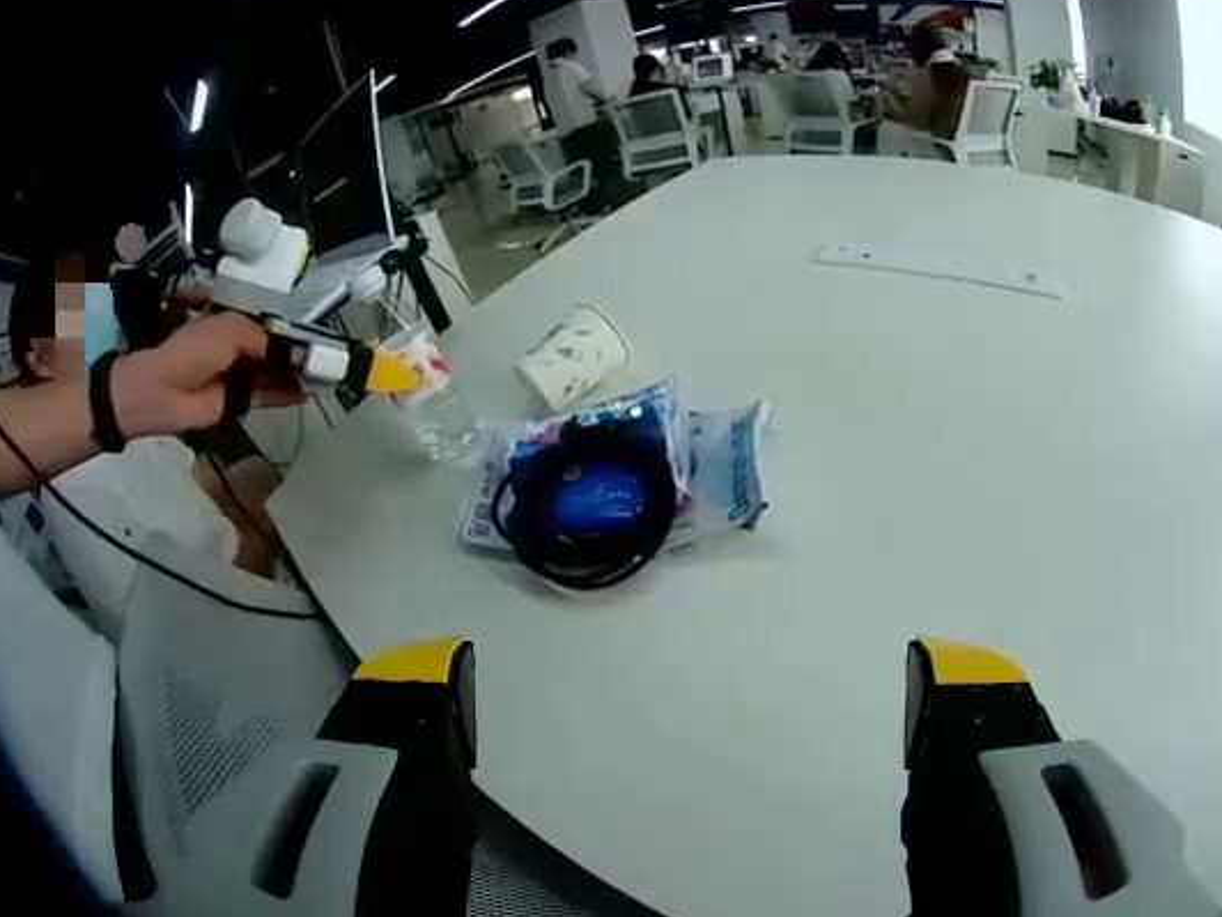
Operator: If you measured the cup located at (x=586, y=350) with a tape, what would you get along its longest side?
Robot: 3.4 in
Operator: Would the cup located at (x=586, y=350) make it through a 1 in-wide passage?
Robot: No
